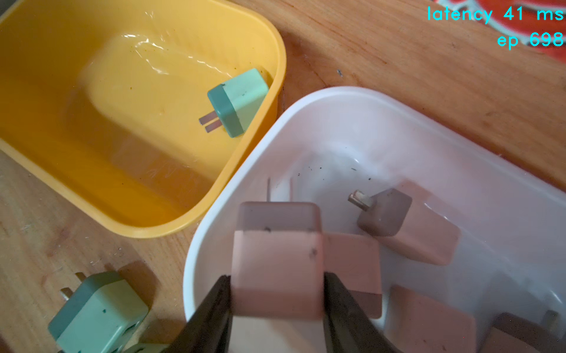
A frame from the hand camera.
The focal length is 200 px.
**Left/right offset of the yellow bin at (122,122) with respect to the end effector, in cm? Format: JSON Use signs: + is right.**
{"right_cm": -16.3}

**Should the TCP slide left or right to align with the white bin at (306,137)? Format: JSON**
{"value": "right"}

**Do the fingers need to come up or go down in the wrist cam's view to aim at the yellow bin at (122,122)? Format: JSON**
{"value": "up"}

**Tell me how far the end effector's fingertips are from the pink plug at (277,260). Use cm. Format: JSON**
{"value_cm": 2.5}

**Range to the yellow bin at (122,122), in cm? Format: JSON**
{"value_cm": 20.8}

